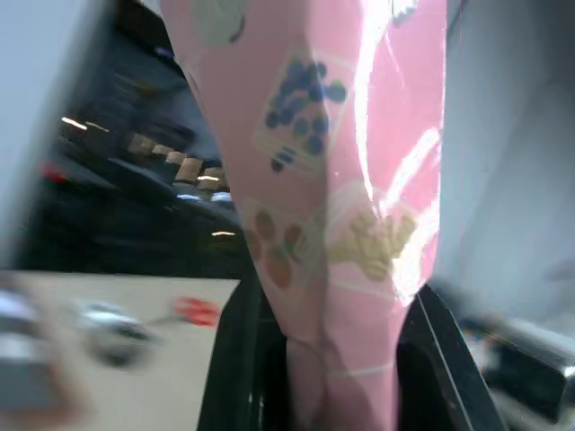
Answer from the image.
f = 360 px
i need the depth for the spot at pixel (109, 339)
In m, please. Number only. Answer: 0.471
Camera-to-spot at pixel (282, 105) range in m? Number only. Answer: 0.056
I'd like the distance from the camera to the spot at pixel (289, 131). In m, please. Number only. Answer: 0.056
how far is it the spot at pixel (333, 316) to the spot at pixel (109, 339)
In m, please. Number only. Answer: 0.502
